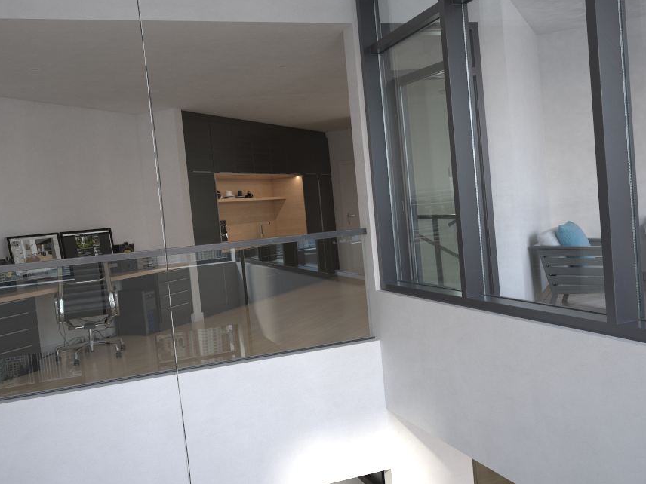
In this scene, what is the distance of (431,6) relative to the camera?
4267 mm

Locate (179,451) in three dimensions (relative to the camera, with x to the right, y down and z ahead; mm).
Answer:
(-1030, 1502, 4812)

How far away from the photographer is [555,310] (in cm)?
341

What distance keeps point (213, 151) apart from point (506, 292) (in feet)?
19.6

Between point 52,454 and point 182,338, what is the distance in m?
1.14

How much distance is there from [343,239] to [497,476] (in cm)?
375

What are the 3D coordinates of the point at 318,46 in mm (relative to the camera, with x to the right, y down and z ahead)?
(-42, -1711, 5853)

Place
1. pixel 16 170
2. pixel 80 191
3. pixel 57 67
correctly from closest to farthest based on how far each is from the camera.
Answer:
pixel 57 67, pixel 16 170, pixel 80 191

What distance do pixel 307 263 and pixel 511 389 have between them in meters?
2.03

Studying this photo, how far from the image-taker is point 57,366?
4.63 meters

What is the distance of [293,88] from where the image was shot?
777 cm

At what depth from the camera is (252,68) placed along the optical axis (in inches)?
256

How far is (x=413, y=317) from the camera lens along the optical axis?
186 inches

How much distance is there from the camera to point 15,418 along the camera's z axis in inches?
175

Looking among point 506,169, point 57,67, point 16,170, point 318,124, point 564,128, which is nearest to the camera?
point 564,128

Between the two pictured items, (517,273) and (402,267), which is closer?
(517,273)

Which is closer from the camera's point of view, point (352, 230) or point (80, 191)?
point (352, 230)

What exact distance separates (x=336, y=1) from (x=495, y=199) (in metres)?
2.21

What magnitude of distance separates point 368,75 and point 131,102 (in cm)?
362

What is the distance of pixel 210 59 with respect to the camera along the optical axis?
601cm

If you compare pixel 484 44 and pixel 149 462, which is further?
pixel 149 462

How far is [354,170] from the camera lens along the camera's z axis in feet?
40.5

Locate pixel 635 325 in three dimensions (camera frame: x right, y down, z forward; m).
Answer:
(1.36, 0.36, 2.89)
